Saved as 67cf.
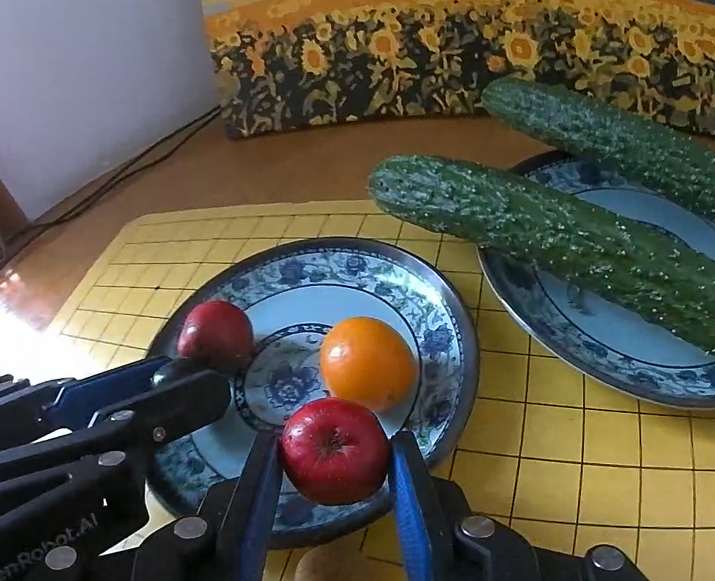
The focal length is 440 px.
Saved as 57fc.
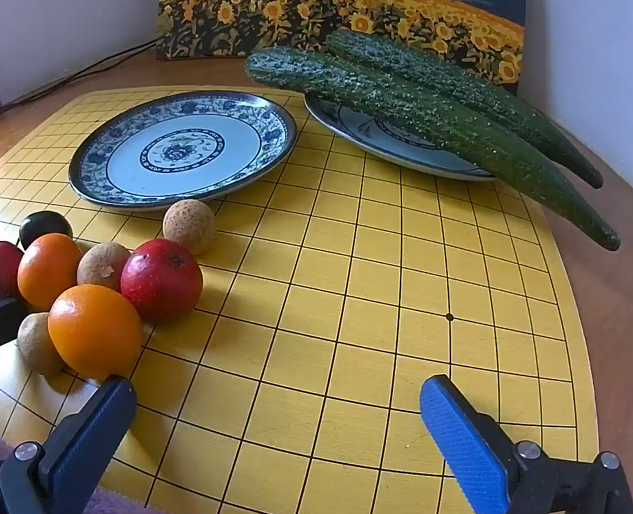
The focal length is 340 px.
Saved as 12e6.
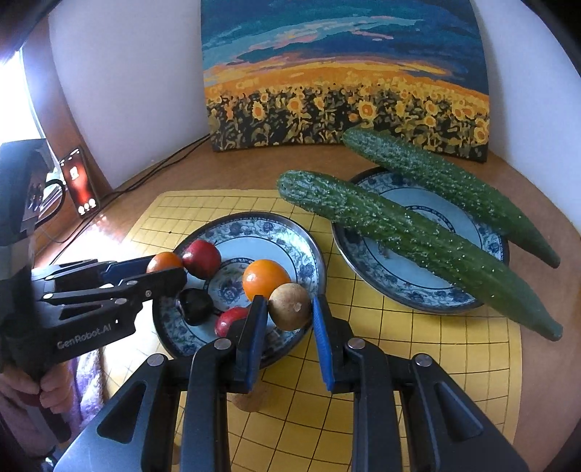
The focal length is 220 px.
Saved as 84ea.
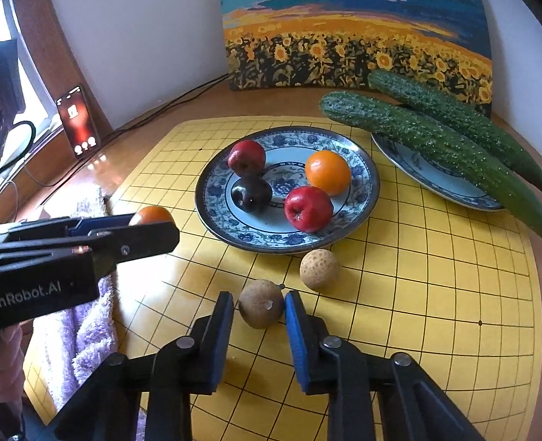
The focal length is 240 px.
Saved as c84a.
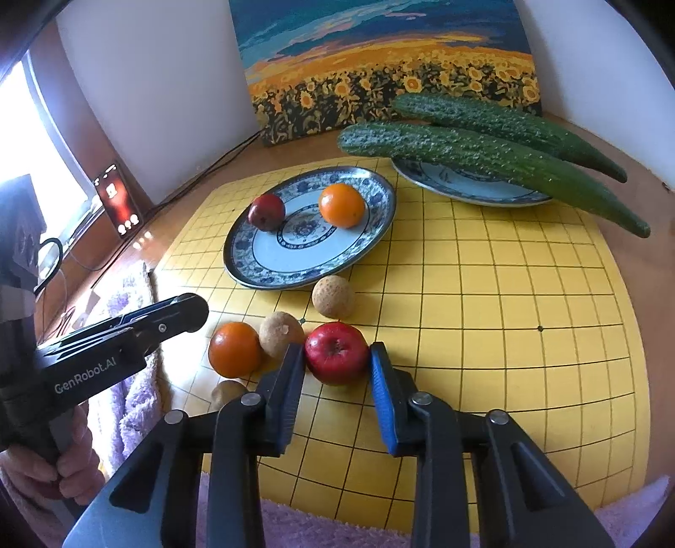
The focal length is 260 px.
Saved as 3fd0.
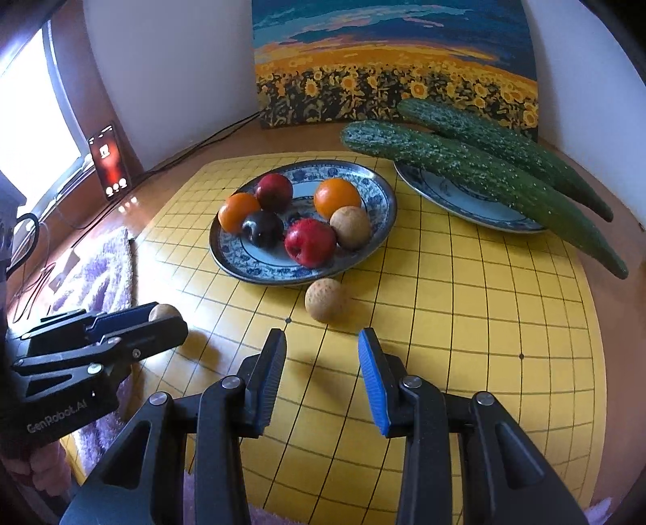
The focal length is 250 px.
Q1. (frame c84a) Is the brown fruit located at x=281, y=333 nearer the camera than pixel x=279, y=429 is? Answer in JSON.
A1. {"value": false}

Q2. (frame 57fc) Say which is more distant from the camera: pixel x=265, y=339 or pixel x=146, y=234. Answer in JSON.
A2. {"value": "pixel x=146, y=234"}

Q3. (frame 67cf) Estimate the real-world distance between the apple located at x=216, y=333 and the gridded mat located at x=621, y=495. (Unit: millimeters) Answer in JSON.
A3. {"value_mm": 167}

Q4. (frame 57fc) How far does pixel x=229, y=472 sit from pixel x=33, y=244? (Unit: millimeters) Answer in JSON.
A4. {"value_mm": 122}

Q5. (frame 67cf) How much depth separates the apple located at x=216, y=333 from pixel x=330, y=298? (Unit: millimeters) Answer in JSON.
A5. {"value_mm": 35}

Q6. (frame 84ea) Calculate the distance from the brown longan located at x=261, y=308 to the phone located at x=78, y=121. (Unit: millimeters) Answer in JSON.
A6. {"value_mm": 531}

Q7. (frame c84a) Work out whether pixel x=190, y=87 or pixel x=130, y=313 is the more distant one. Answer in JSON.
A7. {"value": "pixel x=190, y=87"}

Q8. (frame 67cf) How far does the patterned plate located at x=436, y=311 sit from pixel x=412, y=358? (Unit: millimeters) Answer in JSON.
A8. {"value_mm": 36}

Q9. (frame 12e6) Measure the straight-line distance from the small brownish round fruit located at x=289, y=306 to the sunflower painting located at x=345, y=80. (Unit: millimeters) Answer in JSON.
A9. {"value_mm": 321}

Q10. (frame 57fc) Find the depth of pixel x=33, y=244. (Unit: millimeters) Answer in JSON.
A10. {"value_mm": 108}

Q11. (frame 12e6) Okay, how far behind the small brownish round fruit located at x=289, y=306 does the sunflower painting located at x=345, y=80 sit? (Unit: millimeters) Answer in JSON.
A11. {"value_mm": 147}

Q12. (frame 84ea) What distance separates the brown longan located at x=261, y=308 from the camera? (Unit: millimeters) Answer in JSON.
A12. {"value_mm": 110}

